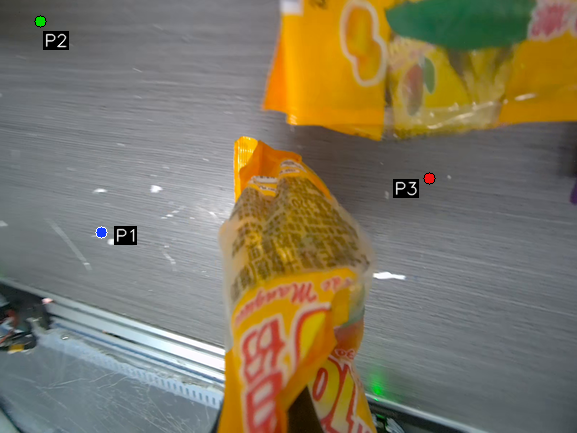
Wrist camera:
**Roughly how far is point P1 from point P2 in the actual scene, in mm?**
196 millimetres

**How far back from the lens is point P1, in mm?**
292 millimetres

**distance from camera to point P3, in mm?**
179 millimetres

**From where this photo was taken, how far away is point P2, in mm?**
204 millimetres

